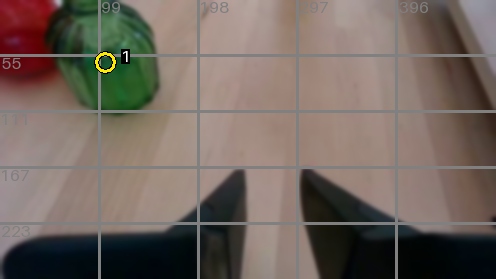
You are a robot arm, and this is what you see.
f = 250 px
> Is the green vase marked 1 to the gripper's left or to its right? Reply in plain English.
It's left for the green vase marked 1.
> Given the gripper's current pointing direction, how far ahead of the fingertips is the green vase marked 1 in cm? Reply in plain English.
6.4 centimeters forward.
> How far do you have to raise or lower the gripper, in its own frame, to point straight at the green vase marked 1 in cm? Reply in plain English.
Go 4.6 centimeters up.
